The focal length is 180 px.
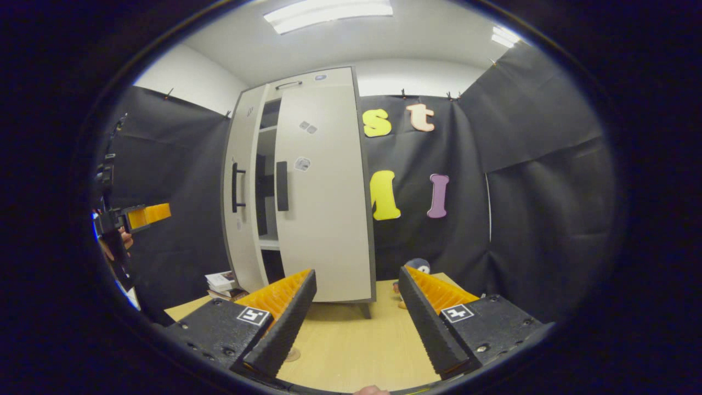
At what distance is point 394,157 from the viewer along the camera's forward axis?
3.185ft

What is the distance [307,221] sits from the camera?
467 millimetres

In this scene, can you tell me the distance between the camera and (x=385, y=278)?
0.997 m

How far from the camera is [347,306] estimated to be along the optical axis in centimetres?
69.0

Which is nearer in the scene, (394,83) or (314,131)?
(314,131)

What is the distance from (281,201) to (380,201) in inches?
23.89

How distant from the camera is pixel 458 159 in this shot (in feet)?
3.066

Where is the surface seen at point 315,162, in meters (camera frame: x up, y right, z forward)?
(0.122, -0.101, 0.468)

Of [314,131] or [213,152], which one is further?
[213,152]

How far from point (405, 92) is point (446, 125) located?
0.430 metres

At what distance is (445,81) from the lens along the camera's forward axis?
1.007 m

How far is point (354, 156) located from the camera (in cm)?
47.2

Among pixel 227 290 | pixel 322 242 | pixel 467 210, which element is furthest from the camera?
pixel 467 210

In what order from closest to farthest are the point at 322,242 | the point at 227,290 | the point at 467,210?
the point at 322,242 < the point at 227,290 < the point at 467,210

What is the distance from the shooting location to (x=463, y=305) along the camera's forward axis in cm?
6.5

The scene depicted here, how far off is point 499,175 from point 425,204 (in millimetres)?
516

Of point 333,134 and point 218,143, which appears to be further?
point 218,143

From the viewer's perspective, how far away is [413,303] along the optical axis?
0.319 feet

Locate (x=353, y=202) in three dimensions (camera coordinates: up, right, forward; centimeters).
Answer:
(-0.4, 0.4, 47.2)

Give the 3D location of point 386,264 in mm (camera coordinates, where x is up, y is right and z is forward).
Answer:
(-433, 213, 994)

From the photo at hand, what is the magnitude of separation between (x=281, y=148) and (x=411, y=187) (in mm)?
738

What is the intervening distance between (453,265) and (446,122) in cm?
109.0

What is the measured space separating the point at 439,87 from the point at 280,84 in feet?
3.992
